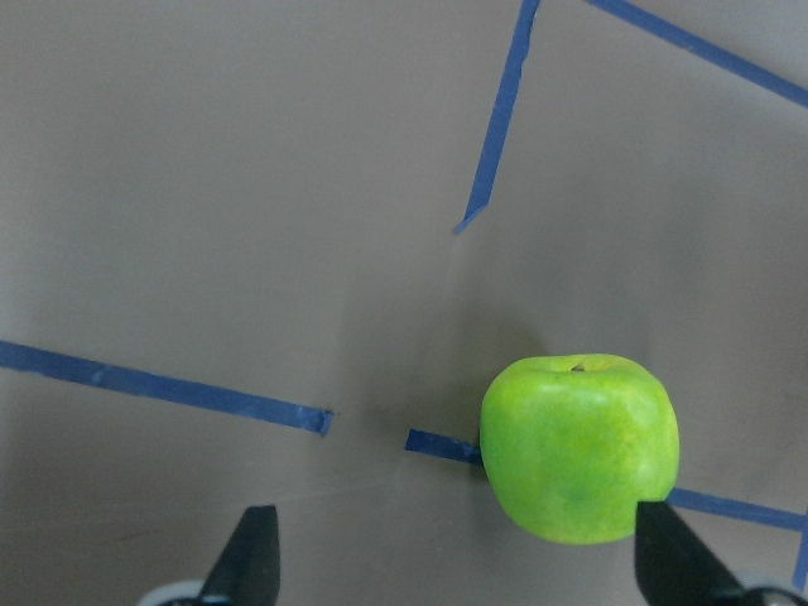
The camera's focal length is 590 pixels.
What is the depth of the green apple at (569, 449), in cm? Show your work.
Real size ≈ 7.9 cm
Opposite edges: (483, 454), (678, 444)
Size in the image = √((678 − 483)² + (454 − 444)²) = 195 px
Depth = focal length × real size ÷ size in the image = 590 × 7.9 ÷ 195 = 23.9 cm
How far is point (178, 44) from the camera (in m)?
0.240
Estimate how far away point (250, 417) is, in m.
0.250
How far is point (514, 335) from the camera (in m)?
0.282
